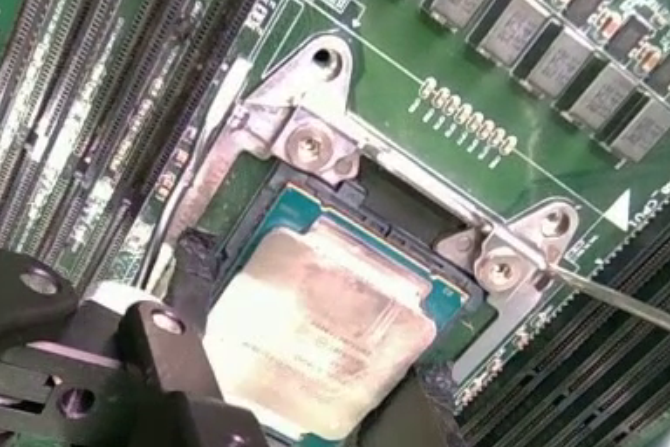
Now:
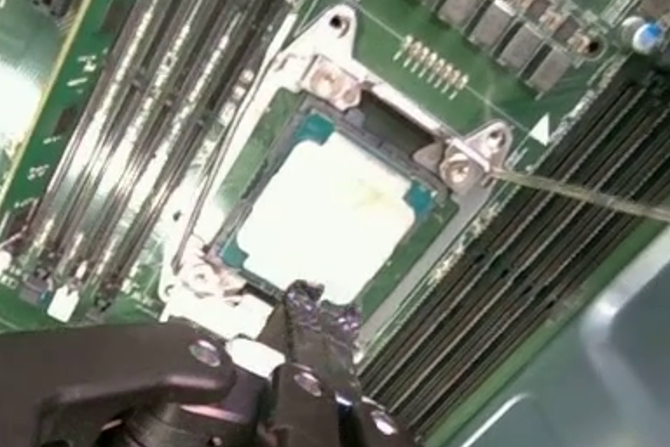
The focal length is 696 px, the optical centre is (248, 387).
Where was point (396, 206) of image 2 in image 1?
[410, 316]
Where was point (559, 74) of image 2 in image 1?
[655, 135]
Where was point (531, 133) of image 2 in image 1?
[605, 215]
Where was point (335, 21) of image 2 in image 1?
[322, 57]
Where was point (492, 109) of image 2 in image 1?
[552, 182]
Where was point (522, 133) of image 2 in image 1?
[593, 215]
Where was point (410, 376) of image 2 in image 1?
out of view
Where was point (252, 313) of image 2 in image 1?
out of view
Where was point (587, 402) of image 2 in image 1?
out of view
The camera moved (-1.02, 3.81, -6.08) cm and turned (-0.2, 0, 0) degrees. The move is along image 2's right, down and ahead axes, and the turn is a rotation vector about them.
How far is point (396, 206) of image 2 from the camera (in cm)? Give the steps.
Same point in image 1: (410, 316)
Lens distortion: small
Without the rotation = (410, 316) rotated by (0.2, 0, 0) degrees = (410, 314)
Shift in y = 314 - 206 = 108 px
Pixels from centre = 314 - 387 = -73 px
Depth = (focal length · move down - pixels from centre · move ahead) / shift = (696 · 3.81 - (-73) · (-6.08)) / 108 = (2651.76 - 443.84) / 108 = 2207.92 / 108 = 20.4 cm
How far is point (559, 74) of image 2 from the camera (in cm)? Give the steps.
Same point in image 1: (655, 135)
Lens distortion: small
Without the rotation = (655, 135) rotated by (0.2, 0, 0) degrees = (656, 132)
Shift in x = 656 - 559 = 97 px
Pixels from centre = 656 - 248 = 408 px
Depth = (focal length · move right - pixels from centre · move ahead) / shift = (696 · (-1.02) - 408 · (-6.08)) / 97 = (-709.92 - (-2480.64)) / 97 = 1770.72 / 97 = 18.3 cm
